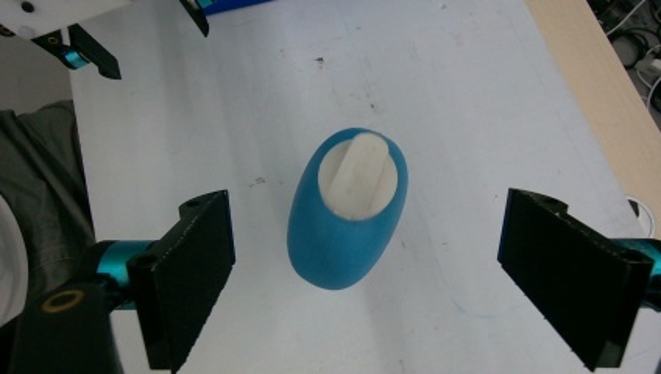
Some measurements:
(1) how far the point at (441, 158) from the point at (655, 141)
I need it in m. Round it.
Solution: 0.25m
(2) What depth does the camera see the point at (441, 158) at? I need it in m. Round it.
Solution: 0.34m
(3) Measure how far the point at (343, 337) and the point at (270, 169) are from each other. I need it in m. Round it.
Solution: 0.17m
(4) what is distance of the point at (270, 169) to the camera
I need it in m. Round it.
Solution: 0.33m
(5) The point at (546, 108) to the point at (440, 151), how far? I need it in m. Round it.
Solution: 0.13m
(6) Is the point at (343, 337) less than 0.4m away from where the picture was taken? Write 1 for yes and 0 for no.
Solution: 1
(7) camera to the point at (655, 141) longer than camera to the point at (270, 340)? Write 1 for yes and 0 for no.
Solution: 1
